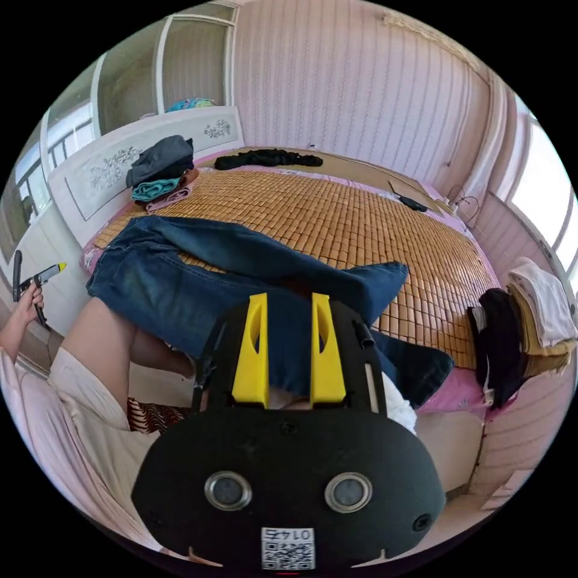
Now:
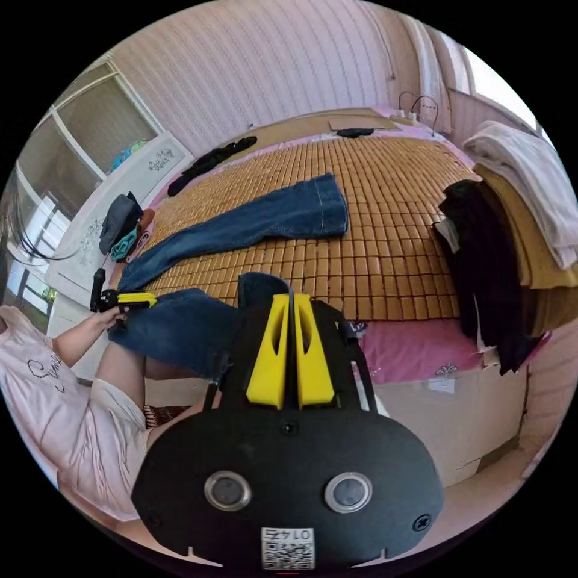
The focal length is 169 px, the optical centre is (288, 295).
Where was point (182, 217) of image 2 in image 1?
[241, 196]
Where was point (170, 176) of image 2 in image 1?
[218, 150]
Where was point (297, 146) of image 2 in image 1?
[366, 192]
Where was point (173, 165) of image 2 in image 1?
[224, 141]
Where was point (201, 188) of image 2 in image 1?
[263, 179]
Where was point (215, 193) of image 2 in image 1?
[285, 193]
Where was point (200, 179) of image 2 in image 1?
[260, 170]
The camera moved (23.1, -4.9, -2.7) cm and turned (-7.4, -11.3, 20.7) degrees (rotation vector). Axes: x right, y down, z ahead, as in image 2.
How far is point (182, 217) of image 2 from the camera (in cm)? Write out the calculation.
Match in image 1: (241, 196)
Lens distortion: too large to triangulate
Depth by eye ~ 56.6 cm
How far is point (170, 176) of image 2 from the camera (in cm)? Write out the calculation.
Match in image 1: (218, 150)
Lens distortion: too large to triangulate
Depth by eye ~ 106.5 cm
